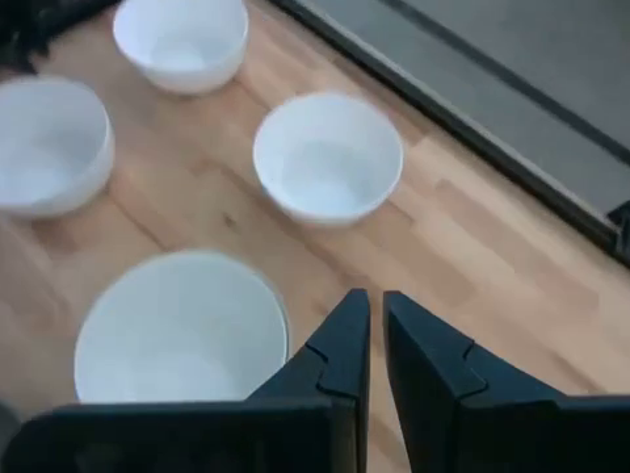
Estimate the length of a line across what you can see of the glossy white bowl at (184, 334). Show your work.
True span ≈ 17.0 cm
Edges: (82, 328), (287, 324)
Span in the image = √((287 − 82)² + (328 − 324)²) = 205 px
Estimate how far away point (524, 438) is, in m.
0.046
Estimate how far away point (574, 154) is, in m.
1.561
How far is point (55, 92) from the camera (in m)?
0.468
